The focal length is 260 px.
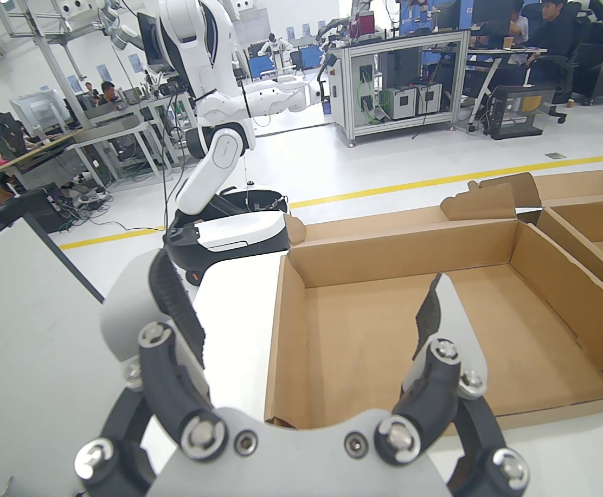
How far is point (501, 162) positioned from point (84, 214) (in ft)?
14.057

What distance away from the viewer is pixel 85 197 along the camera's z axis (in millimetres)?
3173

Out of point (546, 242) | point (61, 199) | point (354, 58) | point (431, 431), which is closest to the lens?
point (431, 431)

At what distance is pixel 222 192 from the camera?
167.8 centimetres

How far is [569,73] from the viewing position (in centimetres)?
247.2

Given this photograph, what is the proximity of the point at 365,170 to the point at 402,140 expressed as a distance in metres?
0.817

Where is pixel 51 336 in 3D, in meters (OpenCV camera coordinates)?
(-0.408, 0.141, 0.388)

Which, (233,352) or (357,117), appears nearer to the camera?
(233,352)

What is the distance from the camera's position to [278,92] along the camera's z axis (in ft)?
3.259

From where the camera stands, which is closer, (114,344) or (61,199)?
(114,344)

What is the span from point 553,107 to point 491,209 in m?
4.097

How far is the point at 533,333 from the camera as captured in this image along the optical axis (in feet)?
0.864

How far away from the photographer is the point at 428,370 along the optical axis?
0.077 m

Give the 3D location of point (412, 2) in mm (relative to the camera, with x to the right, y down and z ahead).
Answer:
(1170, -2588, 2664)

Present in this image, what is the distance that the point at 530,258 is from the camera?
0.312m

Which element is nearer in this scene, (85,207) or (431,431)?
(431,431)

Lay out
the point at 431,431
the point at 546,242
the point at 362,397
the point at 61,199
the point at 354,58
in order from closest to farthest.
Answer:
the point at 431,431 < the point at 362,397 < the point at 546,242 < the point at 354,58 < the point at 61,199

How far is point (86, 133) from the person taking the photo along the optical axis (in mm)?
3181

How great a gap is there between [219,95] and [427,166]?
1.945 meters

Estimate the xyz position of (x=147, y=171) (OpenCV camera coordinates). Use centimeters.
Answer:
(-219.1, -109.9, 367.0)

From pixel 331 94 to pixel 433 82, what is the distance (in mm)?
1170

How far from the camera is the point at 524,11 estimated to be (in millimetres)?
2456

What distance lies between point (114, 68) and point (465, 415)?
6378 mm
